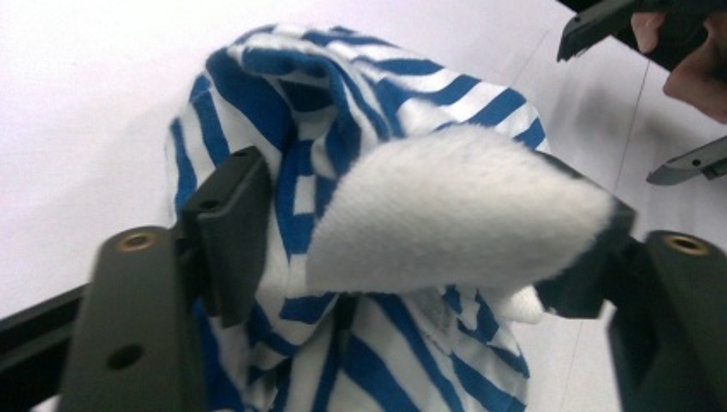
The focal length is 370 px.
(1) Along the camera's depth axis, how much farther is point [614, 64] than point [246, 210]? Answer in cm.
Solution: About 22.8cm further away.
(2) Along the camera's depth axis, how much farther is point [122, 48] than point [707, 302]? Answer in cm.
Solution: About 12.0cm further away.
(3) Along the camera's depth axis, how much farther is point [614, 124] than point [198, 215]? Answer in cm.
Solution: About 19.7cm further away.
